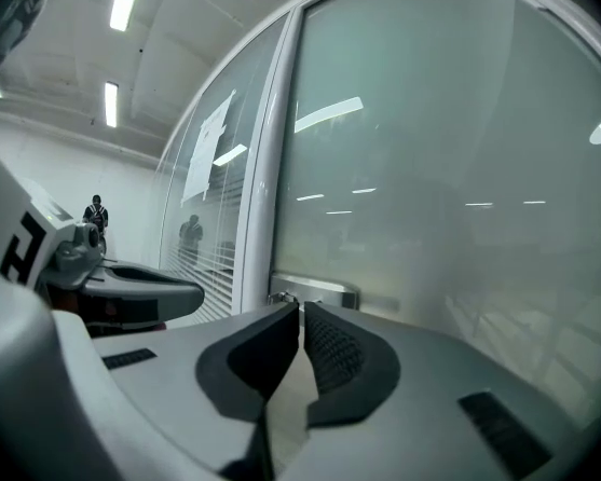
The actual distance between the handle near (314, 290) and the spot at (390, 159) is close to 9.3 inches.
Measured from the camera, the farther of the spot at (390, 159) and the spot at (325, 184) is the spot at (325, 184).
The segment joining the spot at (324, 241) and the spot at (377, 234) has a length of 3.4 inches.
Of the handle near (314, 290) and the spot at (300, 224), the one sitting further away is the spot at (300, 224).
A string stretched from the spot at (215, 167) to the spot at (435, 139) would measure 23.1 inches.
In this image, the depth of the spot at (435, 139) is roughly 6.7 inches.
The offset in depth of the spot at (215, 167) relative to the spot at (377, 234) is 10.1 inches.
The estimated depth of the spot at (324, 241) from the camera is 10.7 inches.
